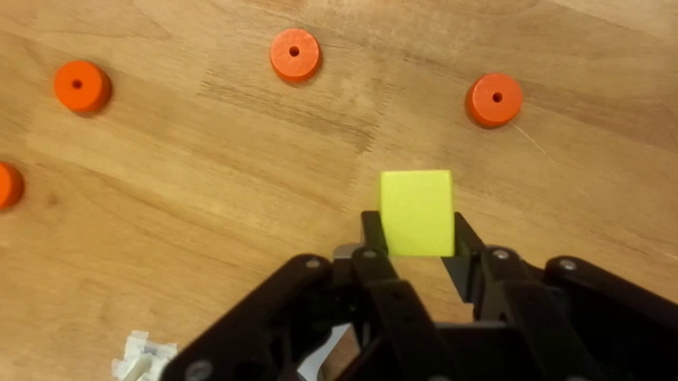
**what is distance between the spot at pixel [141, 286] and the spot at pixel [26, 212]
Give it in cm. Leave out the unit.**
10.2

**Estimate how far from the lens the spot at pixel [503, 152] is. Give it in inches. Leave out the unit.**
11.2

